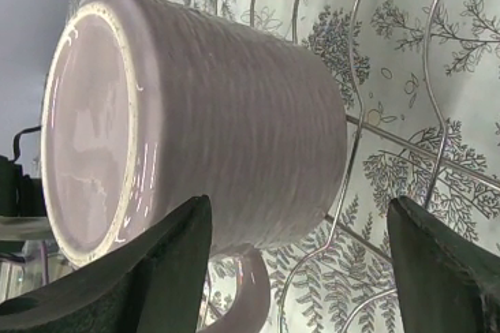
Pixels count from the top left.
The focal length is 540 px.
How far should I advance the hand so its fingertips are level with the pink-mauve ribbed ceramic mug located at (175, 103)? Measure in centimetres. Number only. 2.0
Is the pink-mauve ribbed ceramic mug on the gripper's right or left side? left
